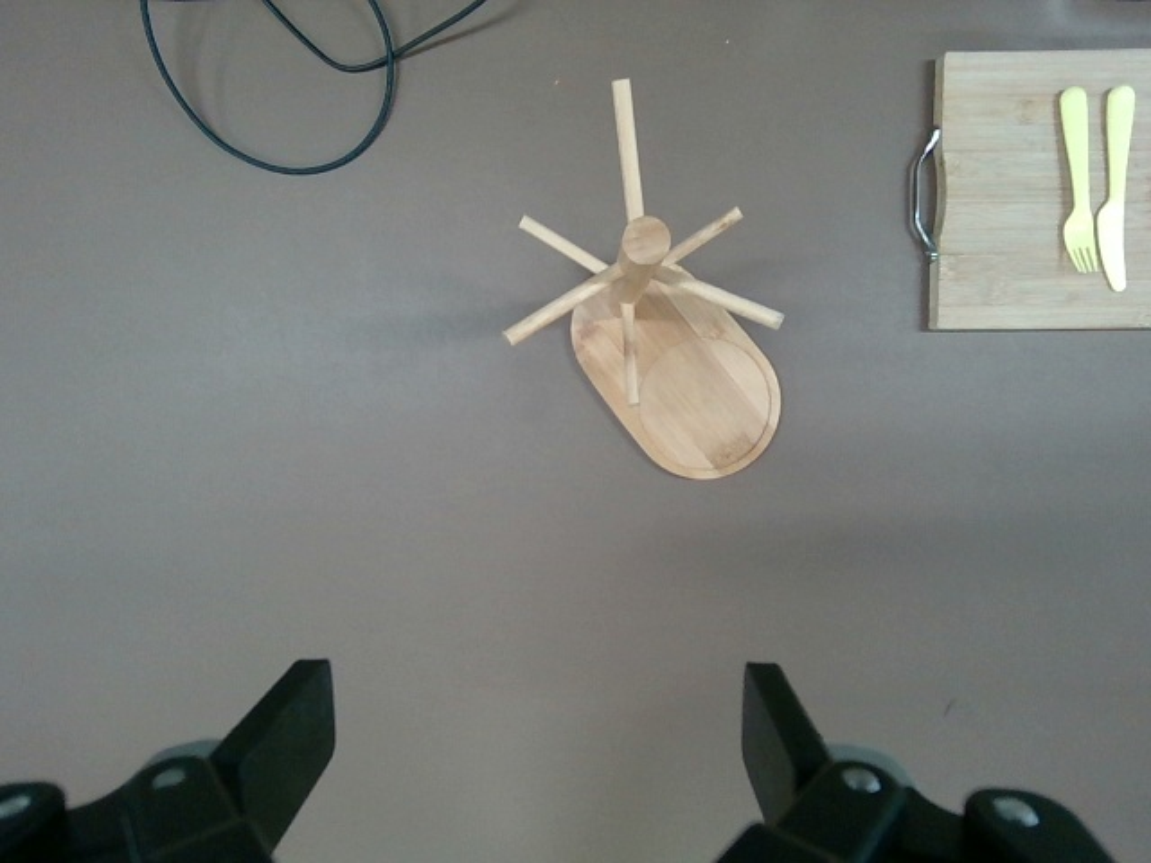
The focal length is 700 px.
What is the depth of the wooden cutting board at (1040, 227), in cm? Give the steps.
True size ≈ 23.6 cm
Edge pixels: (1040, 53), (1040, 328)
Size in the image = 328 - 53 = 275 px
Distance = focal length · true size / size in the image = 700 · 23.6 / 275 = 60.1 cm
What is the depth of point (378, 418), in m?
0.643
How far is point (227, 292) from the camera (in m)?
0.636
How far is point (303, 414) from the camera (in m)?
0.644
